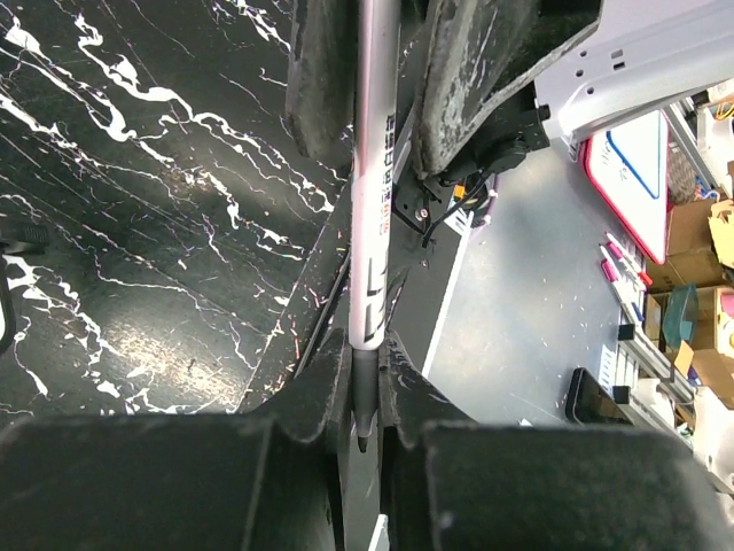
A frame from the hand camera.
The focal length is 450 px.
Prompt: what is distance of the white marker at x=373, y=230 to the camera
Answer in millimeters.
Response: 113 mm

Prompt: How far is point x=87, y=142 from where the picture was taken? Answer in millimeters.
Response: 312 mm

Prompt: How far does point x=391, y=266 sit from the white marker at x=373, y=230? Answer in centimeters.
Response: 35.1 cm

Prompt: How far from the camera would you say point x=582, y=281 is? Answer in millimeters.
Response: 702 mm

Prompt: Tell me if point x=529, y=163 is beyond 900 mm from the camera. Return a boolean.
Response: false

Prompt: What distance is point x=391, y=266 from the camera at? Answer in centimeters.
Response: 46.3 cm

